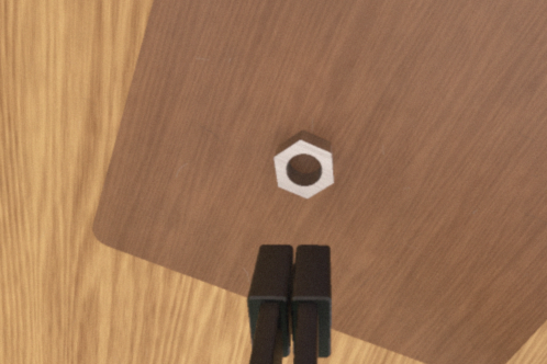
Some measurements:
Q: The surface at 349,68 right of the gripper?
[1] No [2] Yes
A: 2
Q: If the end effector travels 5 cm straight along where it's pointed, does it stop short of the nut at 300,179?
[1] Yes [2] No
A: 1
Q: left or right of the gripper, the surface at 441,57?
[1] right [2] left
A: 1
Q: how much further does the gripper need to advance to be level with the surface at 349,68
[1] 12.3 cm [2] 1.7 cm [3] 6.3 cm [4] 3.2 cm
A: 1
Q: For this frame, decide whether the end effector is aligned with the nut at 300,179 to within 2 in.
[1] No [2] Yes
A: 2
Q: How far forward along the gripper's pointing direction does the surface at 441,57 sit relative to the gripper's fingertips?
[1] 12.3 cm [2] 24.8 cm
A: 1
